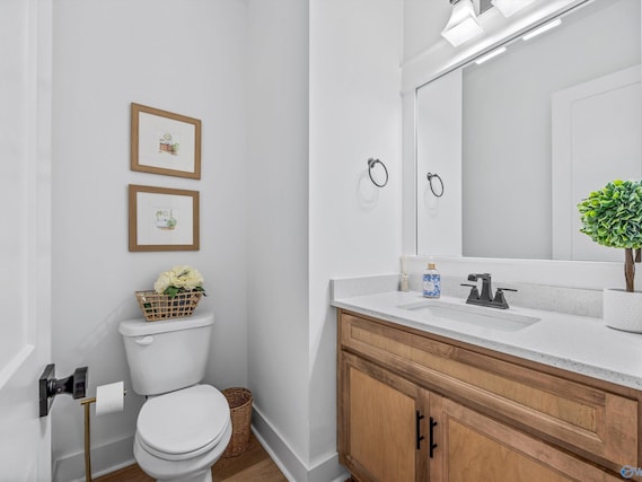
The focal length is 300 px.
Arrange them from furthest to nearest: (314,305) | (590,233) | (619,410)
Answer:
(314,305)
(590,233)
(619,410)

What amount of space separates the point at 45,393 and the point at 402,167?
1.79 m

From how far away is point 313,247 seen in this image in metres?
1.39

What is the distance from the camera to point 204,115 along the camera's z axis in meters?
1.83

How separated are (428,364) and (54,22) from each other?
221 centimetres

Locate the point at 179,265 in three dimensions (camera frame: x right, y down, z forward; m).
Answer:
(-0.82, 0.14, 1.70)

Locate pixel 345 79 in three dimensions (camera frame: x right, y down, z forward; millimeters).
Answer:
(122, -815, 1529)

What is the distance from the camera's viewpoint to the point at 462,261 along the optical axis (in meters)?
1.56

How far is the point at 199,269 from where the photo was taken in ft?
5.87

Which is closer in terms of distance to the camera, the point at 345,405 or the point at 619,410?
the point at 619,410

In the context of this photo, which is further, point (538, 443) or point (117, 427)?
point (117, 427)

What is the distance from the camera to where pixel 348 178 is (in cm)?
153

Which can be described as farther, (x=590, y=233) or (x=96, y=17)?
(x=96, y=17)

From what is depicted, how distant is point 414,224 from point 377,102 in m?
0.72

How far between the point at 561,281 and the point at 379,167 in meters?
0.96

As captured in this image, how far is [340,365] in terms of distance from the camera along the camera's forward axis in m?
1.43

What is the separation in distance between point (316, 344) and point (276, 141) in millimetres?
1071

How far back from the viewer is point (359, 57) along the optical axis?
160cm

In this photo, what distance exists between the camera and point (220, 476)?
1.45 meters

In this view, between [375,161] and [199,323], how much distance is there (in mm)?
1257

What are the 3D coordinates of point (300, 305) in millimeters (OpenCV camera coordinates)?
(-99, 306, 1422)

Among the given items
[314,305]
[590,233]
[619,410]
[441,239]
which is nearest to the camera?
[619,410]

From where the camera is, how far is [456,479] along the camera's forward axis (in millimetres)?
969
